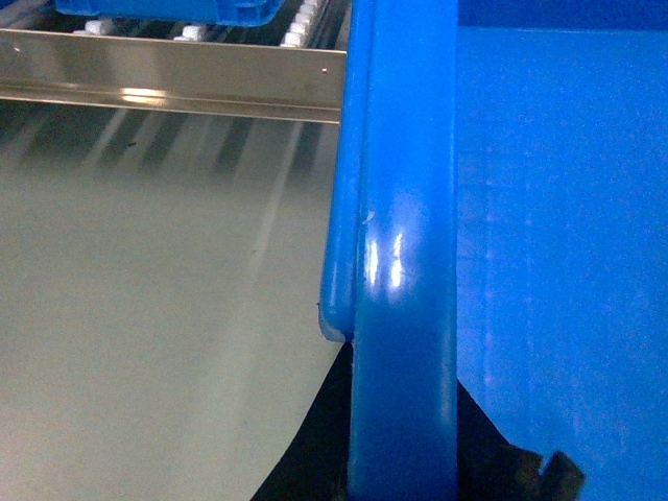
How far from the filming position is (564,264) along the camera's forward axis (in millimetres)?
224

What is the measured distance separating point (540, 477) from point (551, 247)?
0.624ft

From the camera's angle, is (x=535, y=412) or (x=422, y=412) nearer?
(x=422, y=412)

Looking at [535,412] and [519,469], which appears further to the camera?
[535,412]

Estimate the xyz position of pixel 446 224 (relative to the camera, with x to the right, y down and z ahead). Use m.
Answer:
(0.016, -0.006, 0.068)

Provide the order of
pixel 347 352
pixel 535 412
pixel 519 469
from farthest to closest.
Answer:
pixel 535 412 → pixel 347 352 → pixel 519 469

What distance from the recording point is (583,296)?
22.0cm

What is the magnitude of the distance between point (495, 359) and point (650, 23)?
22.7 cm

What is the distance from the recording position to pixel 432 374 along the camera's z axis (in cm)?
6.5

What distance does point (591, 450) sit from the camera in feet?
0.65

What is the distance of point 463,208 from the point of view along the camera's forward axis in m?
0.23

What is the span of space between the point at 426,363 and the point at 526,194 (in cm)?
19.8

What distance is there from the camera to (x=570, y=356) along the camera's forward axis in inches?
8.33

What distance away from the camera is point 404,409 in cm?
6.4

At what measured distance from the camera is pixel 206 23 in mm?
624

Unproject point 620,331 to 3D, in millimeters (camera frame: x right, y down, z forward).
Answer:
(141, 36, 215)

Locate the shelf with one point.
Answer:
(168,72)

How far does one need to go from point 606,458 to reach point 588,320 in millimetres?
65
